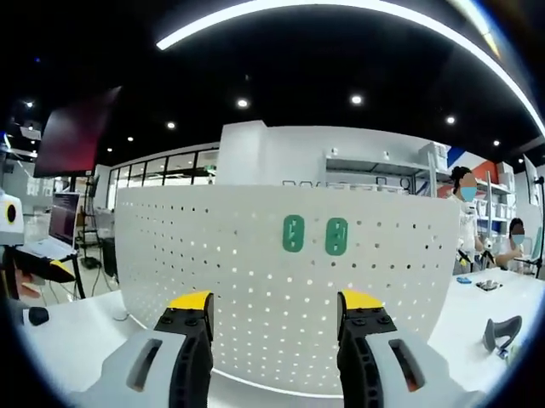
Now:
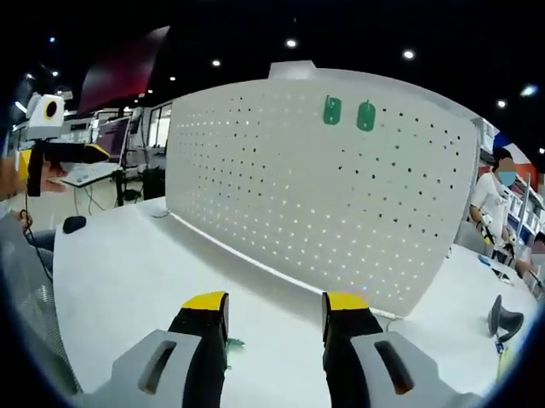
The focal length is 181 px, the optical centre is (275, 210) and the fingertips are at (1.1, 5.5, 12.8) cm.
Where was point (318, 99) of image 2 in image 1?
[276, 220]
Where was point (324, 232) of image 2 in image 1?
[303, 331]
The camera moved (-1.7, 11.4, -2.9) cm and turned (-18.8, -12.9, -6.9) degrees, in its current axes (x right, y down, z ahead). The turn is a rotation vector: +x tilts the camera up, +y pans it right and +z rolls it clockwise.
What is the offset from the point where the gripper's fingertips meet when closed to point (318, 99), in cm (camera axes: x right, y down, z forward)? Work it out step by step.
In image 1: (276, 220)
Lens distortion: too large to triangulate
Depth ≈ 23.5 cm
Right of the camera ≈ 6.7 cm
Down from the camera ≈ -17.1 cm
From the fingertips = (right, down, depth) - fingertips = (6.7, -17.1, 23.5) - (1.1, 5.5, 12.8) = (5.6, -22.6, 10.7) cm
Between the fingers? no
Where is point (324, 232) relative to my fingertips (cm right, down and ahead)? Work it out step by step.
In image 1: (303, 331)
Lens distortion: too large to triangulate
Depth ≈ 28.1 cm
Right of the camera ≈ 8.0 cm
Down from the camera ≈ 3.6 cm
From the fingertips = (right, down, depth) - fingertips = (8.0, 3.6, 28.1) - (1.1, 5.5, 12.8) = (6.9, -1.9, 15.3) cm
Between the fingers? no
